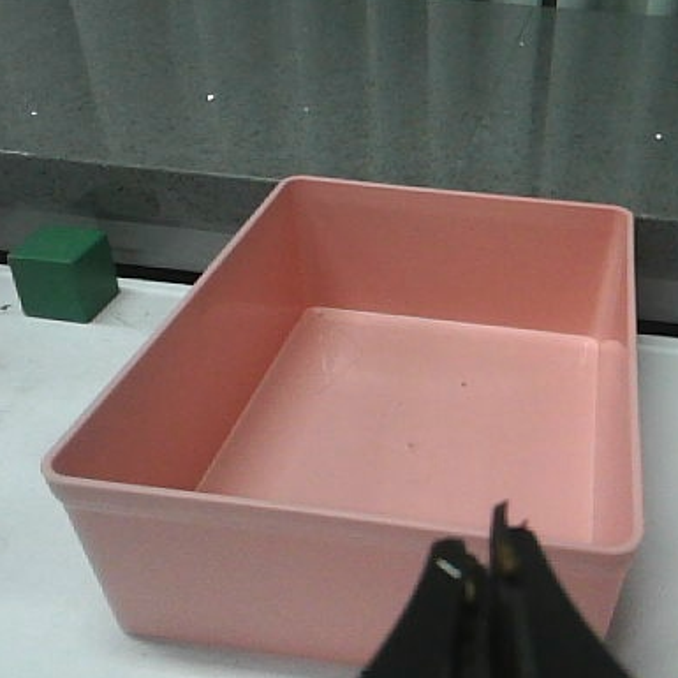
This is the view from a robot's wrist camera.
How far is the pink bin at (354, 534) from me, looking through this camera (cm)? 33.4 centimeters.
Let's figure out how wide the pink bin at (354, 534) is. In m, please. 0.238 meters.
